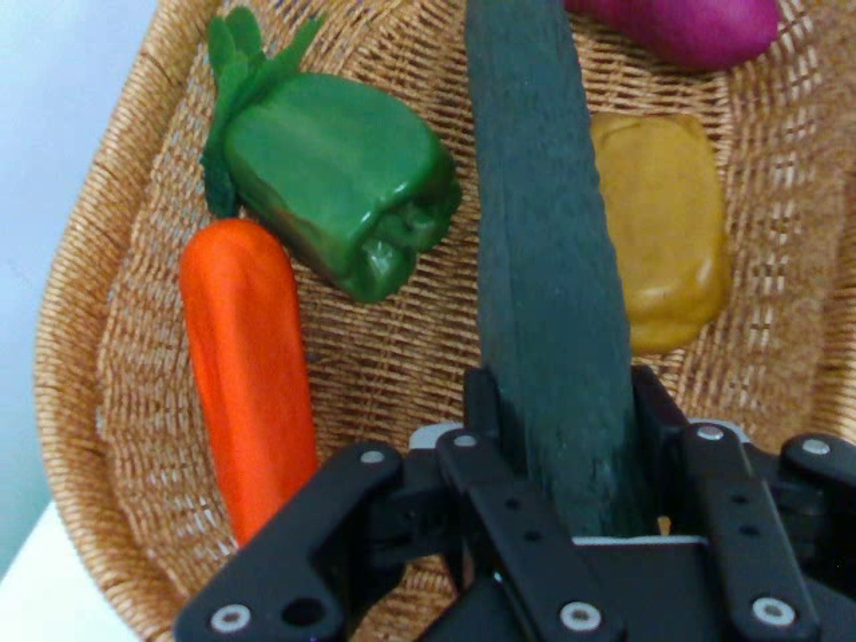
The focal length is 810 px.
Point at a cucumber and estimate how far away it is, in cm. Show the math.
Location: (549, 268)
Edge pixels: (479, 276), (614, 259)
Size in pixels = √((614 - 479)² + (276 - 259)²) = 136 px
True size ≈ 3.3 cm
Distance = focal length · true size / size in pixels = 810 · 3.3 / 136 = 19.7 cm
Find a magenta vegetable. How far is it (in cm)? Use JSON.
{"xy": [682, 26], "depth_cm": 30.1}
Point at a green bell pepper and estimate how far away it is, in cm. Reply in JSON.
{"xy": [340, 175], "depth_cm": 28.3}
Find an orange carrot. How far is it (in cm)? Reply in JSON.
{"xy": [248, 368], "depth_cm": 27.6}
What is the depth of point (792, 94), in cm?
29.9
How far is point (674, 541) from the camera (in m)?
0.120
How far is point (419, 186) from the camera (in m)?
0.281
